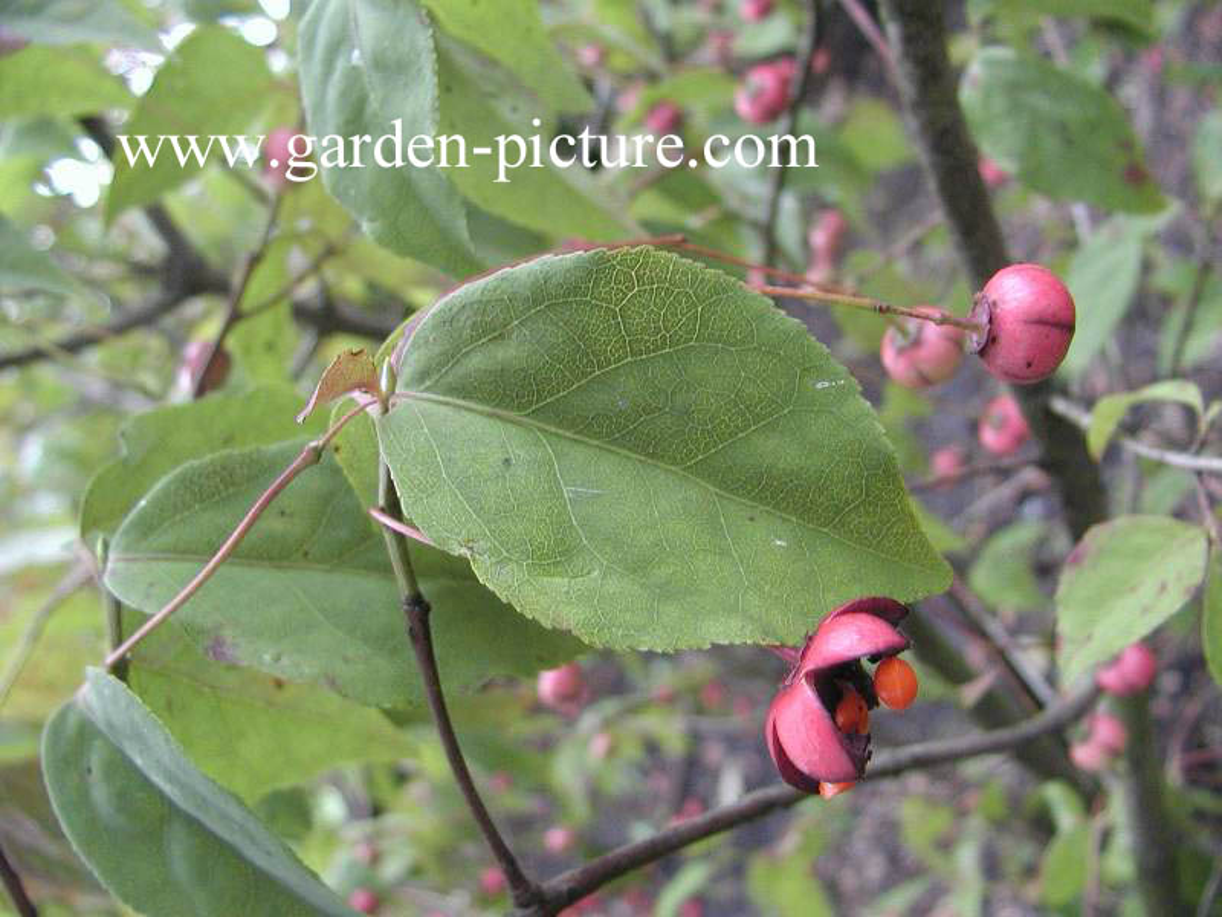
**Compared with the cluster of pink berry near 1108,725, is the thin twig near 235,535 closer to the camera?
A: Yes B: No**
A

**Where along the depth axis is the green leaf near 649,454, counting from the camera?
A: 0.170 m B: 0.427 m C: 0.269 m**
A

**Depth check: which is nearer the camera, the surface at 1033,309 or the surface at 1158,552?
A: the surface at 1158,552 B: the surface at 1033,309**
B

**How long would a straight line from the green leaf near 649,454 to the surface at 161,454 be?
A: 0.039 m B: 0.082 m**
B

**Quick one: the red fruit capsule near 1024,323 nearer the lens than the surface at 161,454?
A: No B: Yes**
B

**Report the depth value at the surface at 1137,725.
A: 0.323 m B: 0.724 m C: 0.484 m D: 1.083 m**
A

